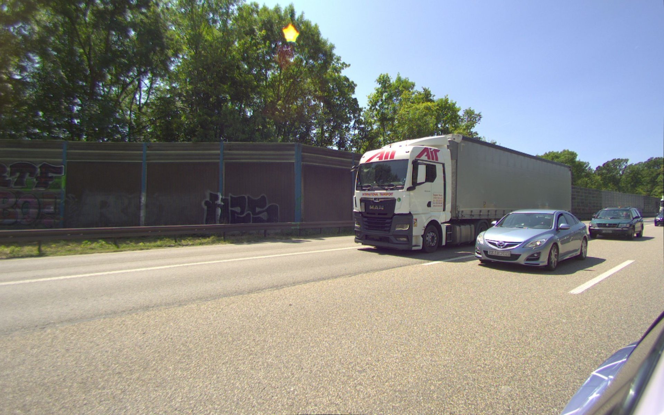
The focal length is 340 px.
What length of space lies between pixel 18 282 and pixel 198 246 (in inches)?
239

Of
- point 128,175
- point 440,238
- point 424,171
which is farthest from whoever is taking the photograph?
point 128,175

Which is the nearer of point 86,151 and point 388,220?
point 388,220

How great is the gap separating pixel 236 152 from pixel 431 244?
38.1 ft

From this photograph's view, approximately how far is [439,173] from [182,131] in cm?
1408

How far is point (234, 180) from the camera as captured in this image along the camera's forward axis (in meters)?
18.3

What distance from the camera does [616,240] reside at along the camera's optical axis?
15496mm

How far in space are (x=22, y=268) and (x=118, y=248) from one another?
135 inches

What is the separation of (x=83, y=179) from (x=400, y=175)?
52.7ft

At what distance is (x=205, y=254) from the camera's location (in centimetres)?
1068

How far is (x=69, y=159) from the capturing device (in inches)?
702

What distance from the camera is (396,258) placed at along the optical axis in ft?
32.3

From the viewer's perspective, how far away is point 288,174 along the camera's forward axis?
1849 centimetres

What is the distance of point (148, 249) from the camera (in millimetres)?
11807

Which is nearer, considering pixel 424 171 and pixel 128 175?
pixel 424 171

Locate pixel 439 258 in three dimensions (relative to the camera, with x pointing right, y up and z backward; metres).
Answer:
(3.29, -1.55, -10.08)

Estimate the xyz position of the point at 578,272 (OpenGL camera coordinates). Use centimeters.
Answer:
(575, -152, -786)

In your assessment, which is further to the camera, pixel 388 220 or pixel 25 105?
pixel 25 105

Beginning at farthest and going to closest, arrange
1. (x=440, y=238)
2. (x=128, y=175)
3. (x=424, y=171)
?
(x=128, y=175), (x=440, y=238), (x=424, y=171)

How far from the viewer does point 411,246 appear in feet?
34.8

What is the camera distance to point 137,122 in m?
24.7

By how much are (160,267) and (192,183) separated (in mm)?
10629

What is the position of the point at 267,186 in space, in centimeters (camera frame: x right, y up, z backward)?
(-324, 89, -1839)
